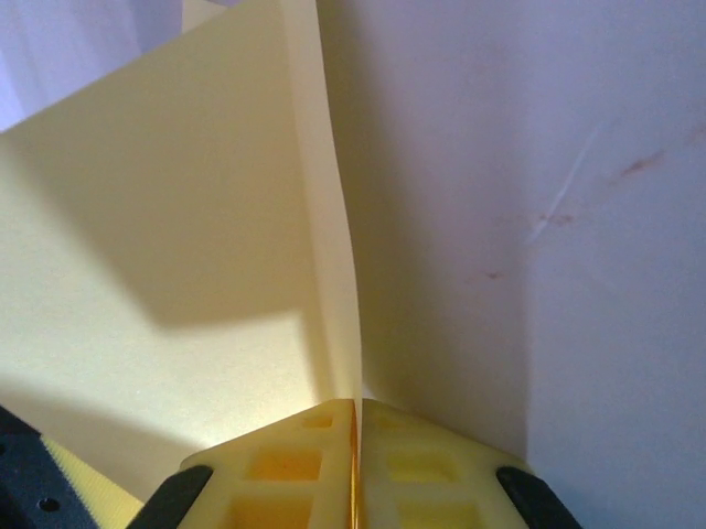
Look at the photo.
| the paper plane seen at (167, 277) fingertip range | 5.9 cm. |
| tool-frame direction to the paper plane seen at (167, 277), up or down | Up. |
